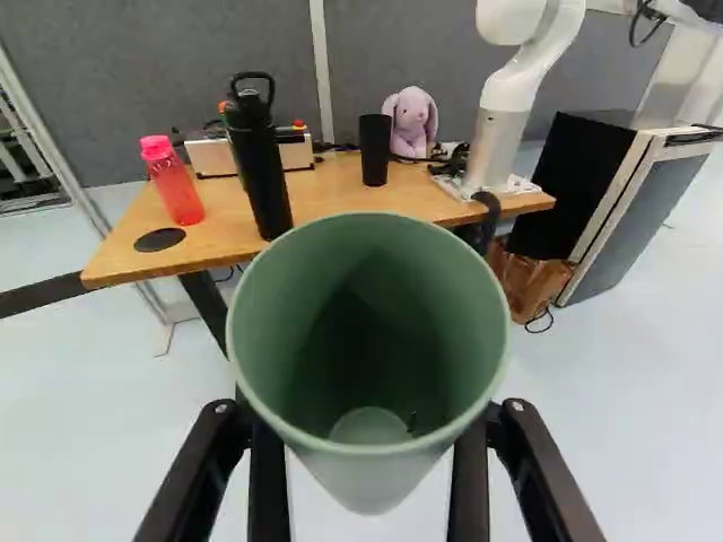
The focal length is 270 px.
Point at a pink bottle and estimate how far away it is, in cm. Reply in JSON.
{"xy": [166, 169], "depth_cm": 50.4}
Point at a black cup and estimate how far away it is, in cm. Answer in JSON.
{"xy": [375, 127], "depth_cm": 65.8}
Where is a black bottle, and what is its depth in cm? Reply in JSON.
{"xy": [246, 113], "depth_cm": 38.9}
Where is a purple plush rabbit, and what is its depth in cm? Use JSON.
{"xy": [410, 107], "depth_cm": 82.2}
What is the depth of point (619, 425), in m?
0.931
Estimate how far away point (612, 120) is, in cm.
102.8
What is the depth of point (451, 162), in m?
0.799
